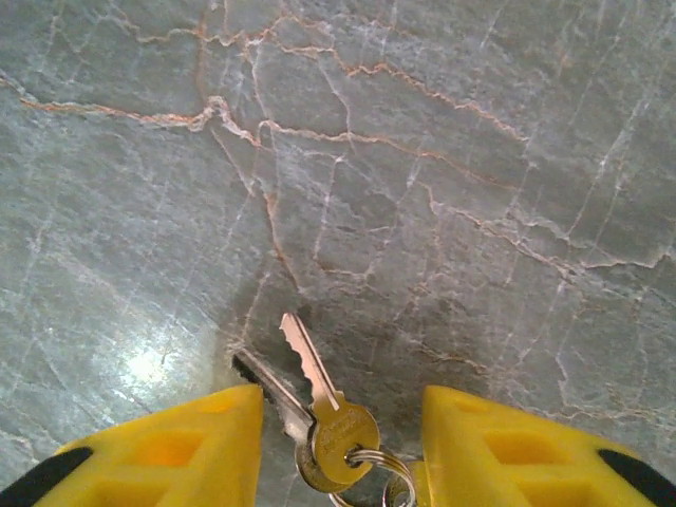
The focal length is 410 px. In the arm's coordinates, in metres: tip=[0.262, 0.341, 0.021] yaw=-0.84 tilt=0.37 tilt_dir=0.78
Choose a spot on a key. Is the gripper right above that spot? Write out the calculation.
Key: at (345, 427)
Where the gripper would land: (343, 405)
Offset right in the image ≈ 0.001 m
Offset up in the image ≈ -0.003 m
Image right, in the arm's axes = (cos(yaw), sin(yaw)) = (cos(-0.84), sin(-0.84)) = (0.667, -0.745)
Image up, in the arm's axes = (-sin(yaw), cos(yaw)) = (0.745, 0.667)
Move = offset right · image right + offset up · image up = 0.001 · (0.667, -0.745) + (-0.003) · (0.745, 0.667) = (-0.002, -0.003) m
New position = tip + move = (0.262, 0.341) + (-0.002, -0.003) = (0.260, 0.338) m
Length of the move = √((-0.002)² + (-0.003)²) = 0.004 m
Lined up (within 0.02 m)? 0.004 < 0.02, so yes
